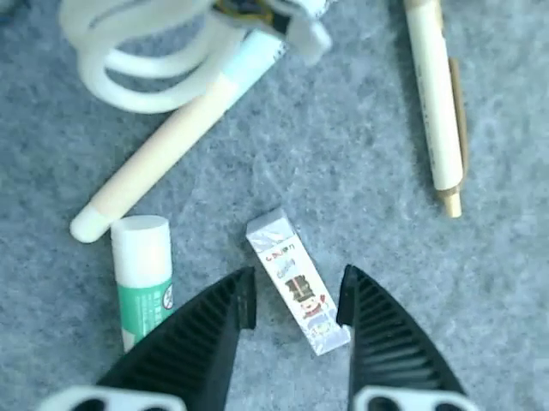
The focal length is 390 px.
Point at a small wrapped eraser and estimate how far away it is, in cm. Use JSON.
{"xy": [299, 294], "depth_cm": 14.7}
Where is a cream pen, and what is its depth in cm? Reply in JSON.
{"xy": [164, 150], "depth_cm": 13.3}
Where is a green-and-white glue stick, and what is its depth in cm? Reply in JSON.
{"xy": [141, 272], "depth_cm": 13.6}
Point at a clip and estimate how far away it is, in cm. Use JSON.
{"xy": [458, 111], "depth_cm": 14.2}
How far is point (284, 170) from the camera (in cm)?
14.8
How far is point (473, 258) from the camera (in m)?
0.165
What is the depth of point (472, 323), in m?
0.174
